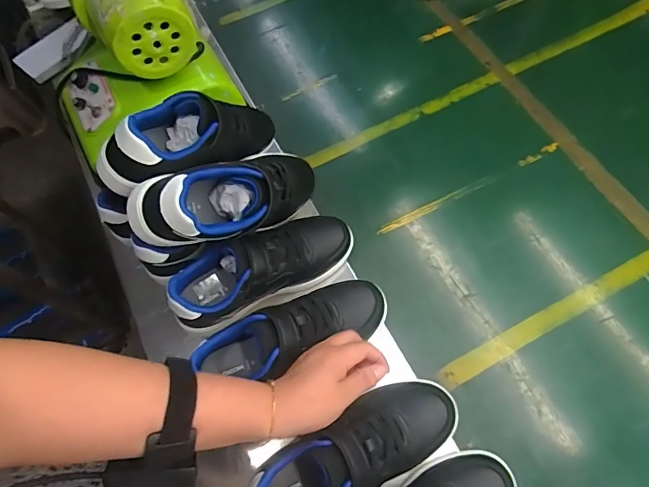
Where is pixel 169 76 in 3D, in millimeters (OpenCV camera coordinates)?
(-201, -216, 574)

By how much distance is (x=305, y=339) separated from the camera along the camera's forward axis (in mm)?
452

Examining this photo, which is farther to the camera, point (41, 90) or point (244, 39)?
point (41, 90)

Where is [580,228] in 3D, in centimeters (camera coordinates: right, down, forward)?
(34.5, -2.1, 60.1)

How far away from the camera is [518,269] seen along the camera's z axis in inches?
23.01

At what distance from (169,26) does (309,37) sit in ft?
1.053

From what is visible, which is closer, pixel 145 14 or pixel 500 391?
pixel 145 14

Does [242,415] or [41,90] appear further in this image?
[41,90]

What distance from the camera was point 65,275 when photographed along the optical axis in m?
1.296

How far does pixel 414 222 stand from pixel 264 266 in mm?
237

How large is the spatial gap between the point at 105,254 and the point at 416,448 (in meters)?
1.173

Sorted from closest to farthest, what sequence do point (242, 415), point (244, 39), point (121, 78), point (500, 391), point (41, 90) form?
1. point (242, 415)
2. point (500, 391)
3. point (121, 78)
4. point (244, 39)
5. point (41, 90)

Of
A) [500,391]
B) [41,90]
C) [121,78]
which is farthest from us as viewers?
[41,90]

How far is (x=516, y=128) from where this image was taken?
0.664m

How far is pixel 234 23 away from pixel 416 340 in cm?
63.1

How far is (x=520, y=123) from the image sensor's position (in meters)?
0.666

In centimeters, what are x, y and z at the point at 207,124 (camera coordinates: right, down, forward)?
(-12.2, -12.4, 46.4)

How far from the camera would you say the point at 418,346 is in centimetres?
54.2

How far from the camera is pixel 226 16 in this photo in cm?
79.3

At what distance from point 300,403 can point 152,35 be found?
42.4 centimetres

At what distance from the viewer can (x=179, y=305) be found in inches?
18.29

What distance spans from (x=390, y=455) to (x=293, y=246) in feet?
0.762

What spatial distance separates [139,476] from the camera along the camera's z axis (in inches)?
14.12
